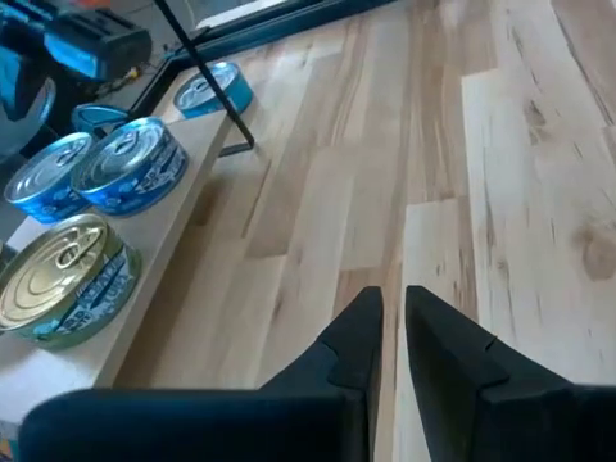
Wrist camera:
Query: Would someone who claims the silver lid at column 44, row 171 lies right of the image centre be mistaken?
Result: Yes
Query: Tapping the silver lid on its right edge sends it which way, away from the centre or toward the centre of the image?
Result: Away from the centre
